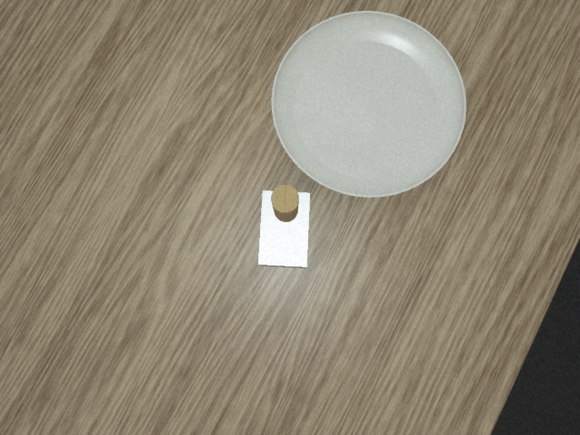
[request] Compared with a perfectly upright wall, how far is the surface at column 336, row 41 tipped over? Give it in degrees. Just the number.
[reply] 70
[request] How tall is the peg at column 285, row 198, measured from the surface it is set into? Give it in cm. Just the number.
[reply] 6.1
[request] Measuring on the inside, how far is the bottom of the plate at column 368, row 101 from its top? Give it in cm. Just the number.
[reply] 1.8
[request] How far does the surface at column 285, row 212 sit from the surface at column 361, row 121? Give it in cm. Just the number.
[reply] 15.5
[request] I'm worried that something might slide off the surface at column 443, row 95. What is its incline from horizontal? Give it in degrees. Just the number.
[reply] 22
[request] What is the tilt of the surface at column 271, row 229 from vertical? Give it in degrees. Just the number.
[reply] 90
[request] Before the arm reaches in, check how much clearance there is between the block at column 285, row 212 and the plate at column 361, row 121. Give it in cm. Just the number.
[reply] 1.3
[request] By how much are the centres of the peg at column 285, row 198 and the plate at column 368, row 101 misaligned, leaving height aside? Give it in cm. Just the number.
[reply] 13.3
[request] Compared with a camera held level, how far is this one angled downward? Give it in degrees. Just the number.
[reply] 82
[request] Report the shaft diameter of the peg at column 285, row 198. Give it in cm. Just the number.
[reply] 2.2
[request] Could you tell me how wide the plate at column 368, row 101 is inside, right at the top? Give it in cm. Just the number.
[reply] 18.4
